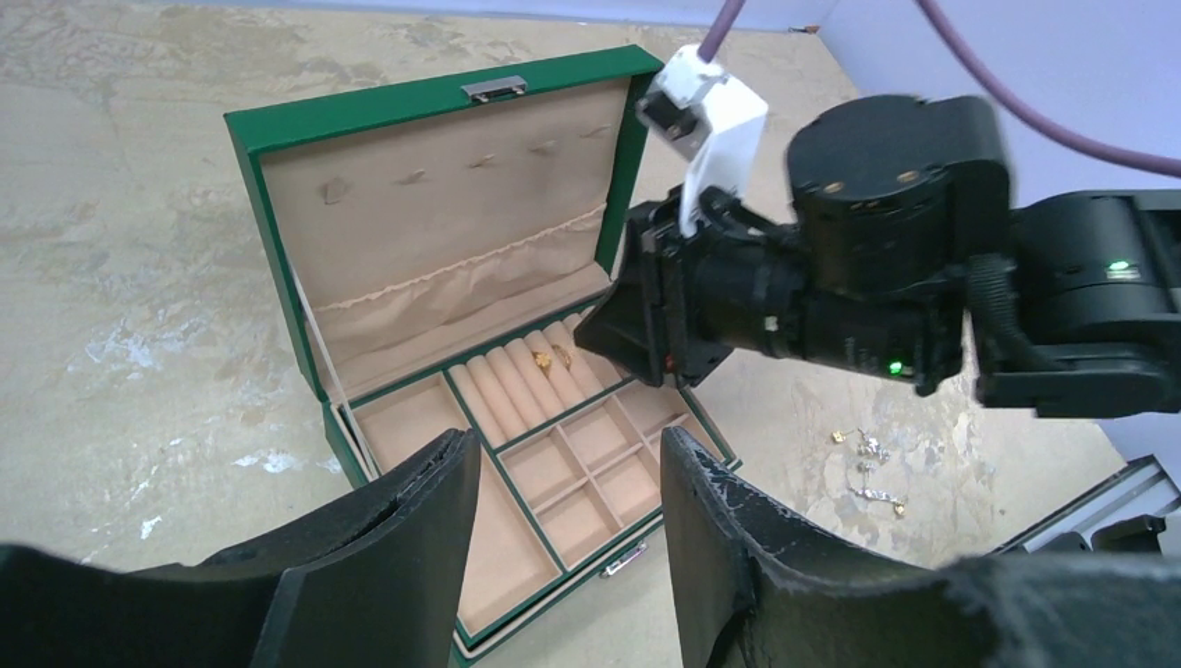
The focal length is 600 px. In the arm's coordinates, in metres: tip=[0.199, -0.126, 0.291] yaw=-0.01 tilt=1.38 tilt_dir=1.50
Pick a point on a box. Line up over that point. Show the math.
Box: at (440, 187)
Where the gripper would land: (446, 597)
Offset right in the picture ≈ -0.046 m
Offset up in the picture ≈ 0.180 m
Picture right, in the arm's axes = (cos(yaw), sin(yaw)) = (cos(-0.01), sin(-0.01)) = (1.000, -0.010)
Picture up, in the arm's axes = (-sin(yaw), cos(yaw)) = (0.010, 1.000)
Move = offset right × picture right + offset up × picture up = -0.046 × (1.000, -0.010) + 0.180 × (0.010, 1.000) = (-0.044, 0.180) m
New position = tip + move = (0.199, -0.126) + (-0.044, 0.180) = (0.155, 0.054) m
Distance to move = √((-0.044)² + 0.180²) = 0.185 m
Already lined up (within 0.02 m)? 0.185 ≥ 0.02, so no
